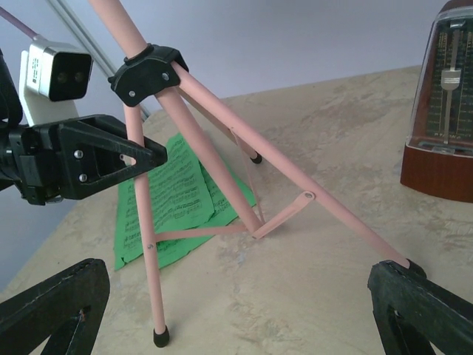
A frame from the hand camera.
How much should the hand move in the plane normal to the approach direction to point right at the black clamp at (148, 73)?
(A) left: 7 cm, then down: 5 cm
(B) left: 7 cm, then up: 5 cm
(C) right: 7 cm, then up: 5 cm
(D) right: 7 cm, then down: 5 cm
B

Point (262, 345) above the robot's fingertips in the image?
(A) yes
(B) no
B

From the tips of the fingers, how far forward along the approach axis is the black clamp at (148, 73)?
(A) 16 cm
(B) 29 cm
A

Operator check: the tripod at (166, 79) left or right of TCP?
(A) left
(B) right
A

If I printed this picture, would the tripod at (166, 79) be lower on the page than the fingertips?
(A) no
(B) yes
A

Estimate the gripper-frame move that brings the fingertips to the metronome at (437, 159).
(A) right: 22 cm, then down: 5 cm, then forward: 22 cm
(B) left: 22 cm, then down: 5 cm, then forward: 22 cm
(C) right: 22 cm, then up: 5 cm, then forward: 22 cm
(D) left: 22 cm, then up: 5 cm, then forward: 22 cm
A

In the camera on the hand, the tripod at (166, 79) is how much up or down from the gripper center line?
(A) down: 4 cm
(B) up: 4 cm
B

